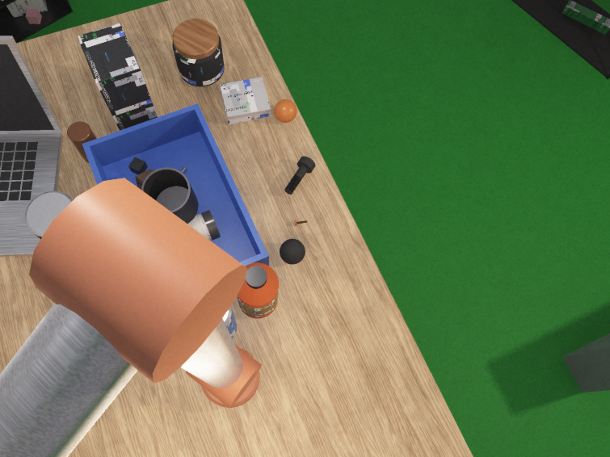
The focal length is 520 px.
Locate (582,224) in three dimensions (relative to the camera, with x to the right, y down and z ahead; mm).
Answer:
(970, -16, 1826)

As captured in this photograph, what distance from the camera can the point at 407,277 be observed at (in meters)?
1.717

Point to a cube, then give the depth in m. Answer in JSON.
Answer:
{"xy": [137, 165], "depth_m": 0.903}

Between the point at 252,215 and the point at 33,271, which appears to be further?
the point at 252,215

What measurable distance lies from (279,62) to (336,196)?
120.6 cm

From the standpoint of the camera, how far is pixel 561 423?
158.7 cm

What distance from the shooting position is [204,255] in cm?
23.0

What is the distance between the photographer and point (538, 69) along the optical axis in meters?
2.049

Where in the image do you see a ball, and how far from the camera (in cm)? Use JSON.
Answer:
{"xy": [292, 251], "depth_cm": 84.7}

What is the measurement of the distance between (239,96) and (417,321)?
1.011m

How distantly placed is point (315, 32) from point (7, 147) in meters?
1.409

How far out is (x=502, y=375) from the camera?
162.5 centimetres

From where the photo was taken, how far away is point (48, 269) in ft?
0.740

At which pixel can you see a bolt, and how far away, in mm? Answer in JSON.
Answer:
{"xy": [303, 169], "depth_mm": 922}

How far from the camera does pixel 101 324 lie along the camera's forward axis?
22.4 cm

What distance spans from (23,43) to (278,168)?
55.4 centimetres

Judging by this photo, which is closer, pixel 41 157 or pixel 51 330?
pixel 51 330

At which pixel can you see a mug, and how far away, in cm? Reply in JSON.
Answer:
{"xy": [172, 192], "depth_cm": 85.0}

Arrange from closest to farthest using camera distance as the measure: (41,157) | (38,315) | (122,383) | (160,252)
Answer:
(160,252), (122,383), (38,315), (41,157)

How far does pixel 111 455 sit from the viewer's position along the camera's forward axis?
76.5 cm

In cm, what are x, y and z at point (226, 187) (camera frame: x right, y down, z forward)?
(-13.6, -7.1, 90.5)
